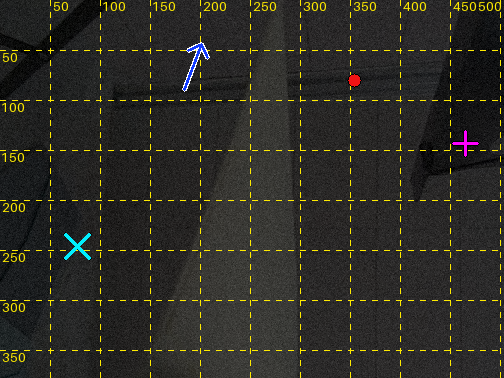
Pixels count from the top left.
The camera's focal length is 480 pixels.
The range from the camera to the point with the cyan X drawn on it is 66.9 centimetres.
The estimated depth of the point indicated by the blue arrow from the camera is 73.4 centimetres.
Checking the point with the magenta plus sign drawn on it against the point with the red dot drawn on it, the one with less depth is the point with the magenta plus sign drawn on it.
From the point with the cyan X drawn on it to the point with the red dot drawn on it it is 48.3 centimetres.
